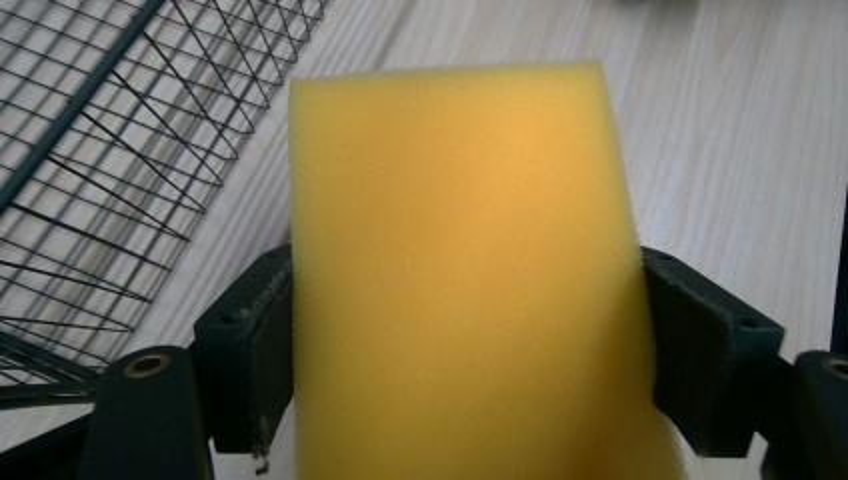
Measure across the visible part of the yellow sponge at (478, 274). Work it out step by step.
Actual size ≈ 6.6 cm
Edges: (296, 279), (640, 270)
Apparent size = sqrt((640 - 296)^2 + (279 - 270)^2) = 344 px
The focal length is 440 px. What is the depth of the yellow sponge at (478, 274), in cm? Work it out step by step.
Depth = focal length * actual size / apparent size = 440 * 6.6 / 344 = 8.4 cm
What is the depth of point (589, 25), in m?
0.213
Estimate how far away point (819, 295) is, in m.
0.180
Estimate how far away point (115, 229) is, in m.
0.173
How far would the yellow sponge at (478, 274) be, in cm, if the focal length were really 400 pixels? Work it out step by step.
Depth = focal length * actual size / apparent size = 400 * 6.6 / 344 = 7.7 cm
